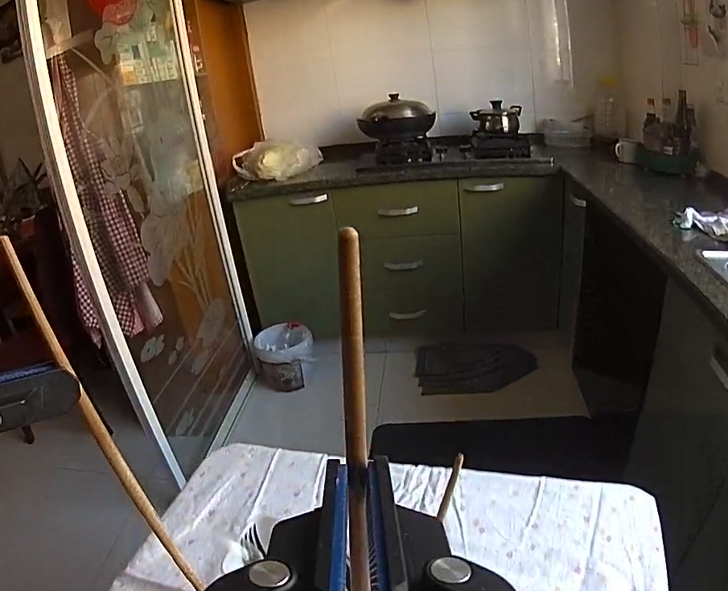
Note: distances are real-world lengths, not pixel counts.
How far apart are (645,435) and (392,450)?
2.771ft

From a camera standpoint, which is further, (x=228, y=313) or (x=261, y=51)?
(x=261, y=51)

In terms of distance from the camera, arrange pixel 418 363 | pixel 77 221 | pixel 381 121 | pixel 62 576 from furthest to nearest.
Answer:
pixel 418 363 → pixel 381 121 → pixel 62 576 → pixel 77 221

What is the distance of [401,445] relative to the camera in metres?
1.625

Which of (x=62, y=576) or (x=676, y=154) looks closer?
(x=62, y=576)

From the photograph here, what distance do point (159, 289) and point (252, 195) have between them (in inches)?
24.25

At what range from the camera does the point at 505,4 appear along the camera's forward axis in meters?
1.930

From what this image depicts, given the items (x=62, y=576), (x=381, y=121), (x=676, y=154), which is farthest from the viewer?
(x=381, y=121)

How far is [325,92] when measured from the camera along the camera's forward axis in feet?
7.242

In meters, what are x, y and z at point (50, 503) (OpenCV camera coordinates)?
(-1.203, 0.759, 1.493)

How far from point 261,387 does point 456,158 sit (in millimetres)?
1231

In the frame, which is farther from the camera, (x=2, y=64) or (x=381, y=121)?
(x=2, y=64)

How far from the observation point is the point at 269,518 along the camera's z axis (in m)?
0.540

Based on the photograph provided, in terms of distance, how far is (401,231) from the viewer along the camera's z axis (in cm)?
189.9

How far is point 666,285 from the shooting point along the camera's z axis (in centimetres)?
92.3

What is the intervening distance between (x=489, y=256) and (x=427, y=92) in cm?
84.9

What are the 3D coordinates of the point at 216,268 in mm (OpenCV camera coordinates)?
(-559, -112, 1841)

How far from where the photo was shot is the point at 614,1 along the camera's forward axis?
5.963 feet

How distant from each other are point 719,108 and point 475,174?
0.966 meters

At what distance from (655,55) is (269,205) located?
1734 mm

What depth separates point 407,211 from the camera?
6.083 feet

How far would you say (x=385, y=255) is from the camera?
1952mm

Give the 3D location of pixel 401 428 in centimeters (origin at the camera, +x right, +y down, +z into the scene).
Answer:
(13.2, 46.5, 170.2)
